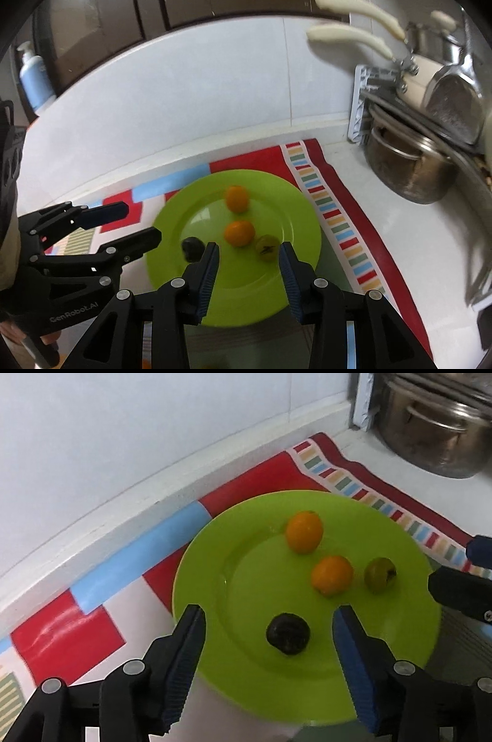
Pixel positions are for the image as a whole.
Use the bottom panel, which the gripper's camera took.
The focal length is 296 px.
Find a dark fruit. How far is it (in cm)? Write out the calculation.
Location: (287, 633)
Endpoints: (278, 650), (300, 616)
Apparent size = √((300 - 278)² + (650 - 616)²) = 40 px
Real size ≈ 2.8 cm
Distance = focal length × real size / apparent size = 296 × 2.8 / 40 = 20.7 cm
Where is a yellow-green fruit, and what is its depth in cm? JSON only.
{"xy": [380, 574], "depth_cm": 22.8}
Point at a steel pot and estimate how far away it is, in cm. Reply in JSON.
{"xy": [435, 435], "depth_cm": 32.6}
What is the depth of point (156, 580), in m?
0.26
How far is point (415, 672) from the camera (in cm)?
7.2
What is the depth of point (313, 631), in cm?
22.0
